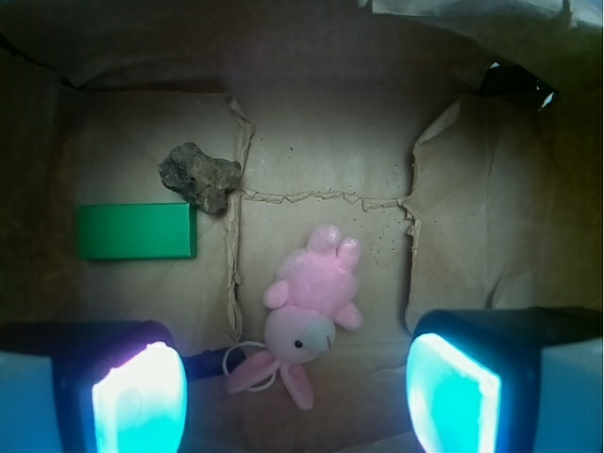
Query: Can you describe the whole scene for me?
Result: The camera looks down into a brown paper or cardboard container with a creased, folded bottom. A pink bunny toy, a green block and a rough brown lump that looks like a rock lie inside. Two brightly lit gripper fingers show at the lower left and right.
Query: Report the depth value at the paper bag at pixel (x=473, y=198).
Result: about 18.9 cm
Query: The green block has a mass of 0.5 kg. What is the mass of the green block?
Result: The green block has a mass of 0.5 kg.
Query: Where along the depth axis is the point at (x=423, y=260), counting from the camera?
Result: about 18.7 cm
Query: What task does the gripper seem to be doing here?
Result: Picking items out of a container
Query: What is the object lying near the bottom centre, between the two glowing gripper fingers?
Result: A pink bunny soft toy
